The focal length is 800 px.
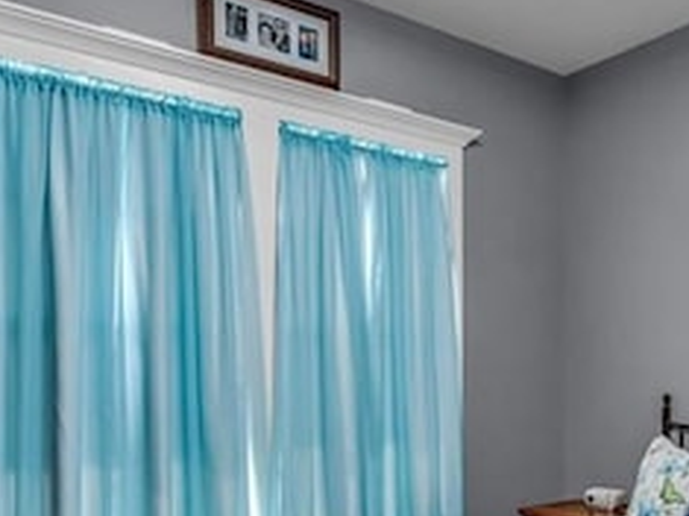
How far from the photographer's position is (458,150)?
159 inches

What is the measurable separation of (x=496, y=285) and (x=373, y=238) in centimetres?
79

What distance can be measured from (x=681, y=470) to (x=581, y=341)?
1.28 metres

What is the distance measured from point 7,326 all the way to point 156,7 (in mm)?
1304

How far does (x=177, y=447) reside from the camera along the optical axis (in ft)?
10.2

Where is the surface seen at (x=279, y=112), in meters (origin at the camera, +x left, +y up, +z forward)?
(0.22, 0.57, 3.56)

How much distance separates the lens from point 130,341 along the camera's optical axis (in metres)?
3.09

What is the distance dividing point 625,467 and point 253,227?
2161mm

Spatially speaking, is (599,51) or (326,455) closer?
(326,455)

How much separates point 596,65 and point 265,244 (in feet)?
6.99

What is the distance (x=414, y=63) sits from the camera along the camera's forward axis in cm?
398

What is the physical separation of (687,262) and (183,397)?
231 centimetres

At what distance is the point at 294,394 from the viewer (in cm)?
340

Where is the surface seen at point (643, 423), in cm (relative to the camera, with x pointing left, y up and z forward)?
(-150, -83, 377)

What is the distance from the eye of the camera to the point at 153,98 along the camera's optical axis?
3.30 meters

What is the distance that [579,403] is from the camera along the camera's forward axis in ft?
13.7

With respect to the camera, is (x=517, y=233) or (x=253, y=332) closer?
(x=253, y=332)

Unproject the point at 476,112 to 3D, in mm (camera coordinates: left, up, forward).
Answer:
(-694, 720, 4156)

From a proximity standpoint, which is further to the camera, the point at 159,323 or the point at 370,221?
the point at 370,221

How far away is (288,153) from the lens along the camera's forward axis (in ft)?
11.7

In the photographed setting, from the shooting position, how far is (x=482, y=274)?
13.4ft
